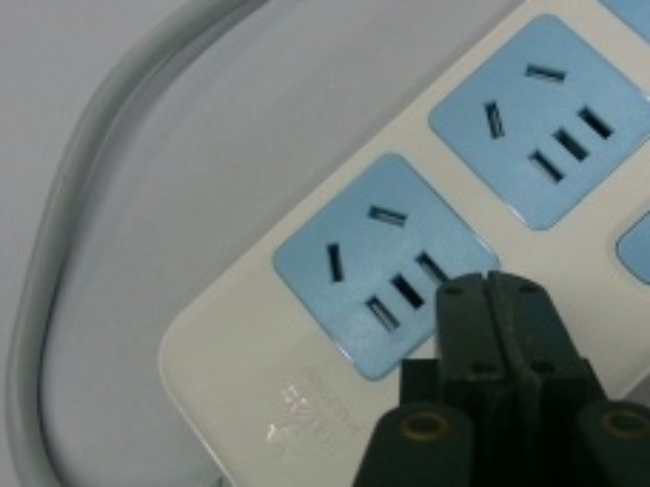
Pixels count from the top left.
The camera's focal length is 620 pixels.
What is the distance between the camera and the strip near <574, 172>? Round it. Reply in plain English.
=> From where the picture was taken, the strip near <574, 172> is about 11 centimeters away.
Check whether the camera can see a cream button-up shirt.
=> No
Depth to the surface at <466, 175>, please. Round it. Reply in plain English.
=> The surface at <466, 175> has a depth from the camera of 12 centimeters.
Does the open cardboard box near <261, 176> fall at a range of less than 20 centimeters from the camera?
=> I can't find the open cardboard box in this picture.
